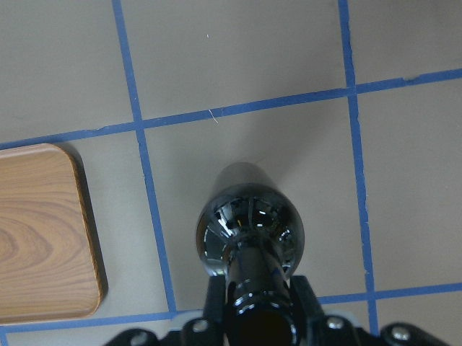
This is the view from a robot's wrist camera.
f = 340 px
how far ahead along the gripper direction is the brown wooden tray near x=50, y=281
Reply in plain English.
The gripper's remaining advance to be level with the brown wooden tray near x=50, y=281 is 258 millimeters.

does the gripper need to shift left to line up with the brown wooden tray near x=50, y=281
Yes

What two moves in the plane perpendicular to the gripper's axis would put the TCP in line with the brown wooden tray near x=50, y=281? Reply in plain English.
The alignment correction needed for the brown wooden tray near x=50, y=281 in the tool frame is 246 millimeters left and 111 millimeters down.

